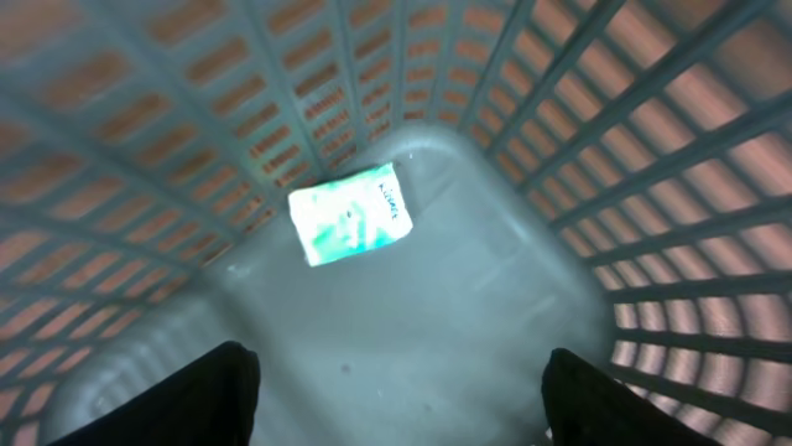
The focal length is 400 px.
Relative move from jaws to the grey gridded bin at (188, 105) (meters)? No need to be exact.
left by 0.08 / up by 0.04 / forward by 0.09
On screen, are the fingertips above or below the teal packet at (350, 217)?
below
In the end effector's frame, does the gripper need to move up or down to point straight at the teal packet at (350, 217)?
down
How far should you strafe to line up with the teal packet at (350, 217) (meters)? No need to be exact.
left by 0.03
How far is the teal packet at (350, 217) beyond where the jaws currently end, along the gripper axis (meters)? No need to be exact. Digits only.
0.18
